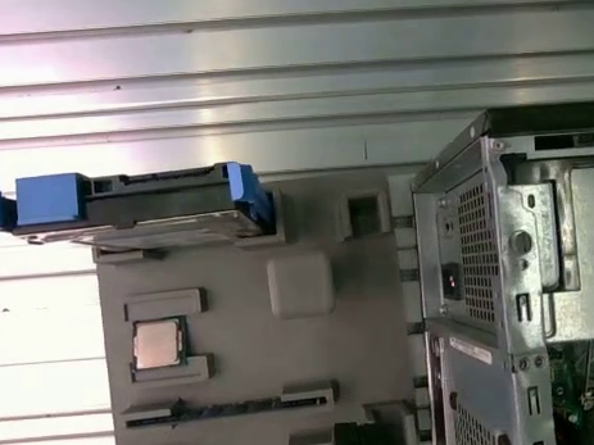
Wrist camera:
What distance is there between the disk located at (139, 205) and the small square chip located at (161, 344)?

About 16 cm.

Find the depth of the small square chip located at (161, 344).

About 36 cm.

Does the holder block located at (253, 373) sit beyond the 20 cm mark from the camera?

Yes.

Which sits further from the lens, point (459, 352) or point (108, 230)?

Point (459, 352).

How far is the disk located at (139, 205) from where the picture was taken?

About 23 cm.

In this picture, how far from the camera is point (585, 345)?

About 35 cm.

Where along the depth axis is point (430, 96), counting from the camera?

About 39 cm.

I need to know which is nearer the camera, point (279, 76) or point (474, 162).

Point (474, 162).

